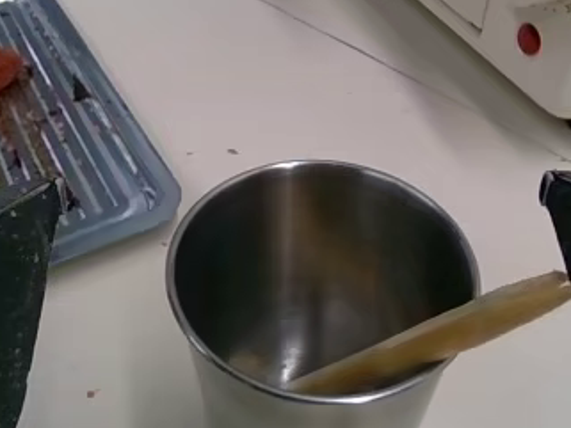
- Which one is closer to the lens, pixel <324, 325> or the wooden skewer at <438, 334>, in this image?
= wooden skewer at <438, 334>
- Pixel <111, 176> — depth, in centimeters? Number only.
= 27.4
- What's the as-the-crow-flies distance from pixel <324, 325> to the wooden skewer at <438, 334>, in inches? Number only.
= 2.6
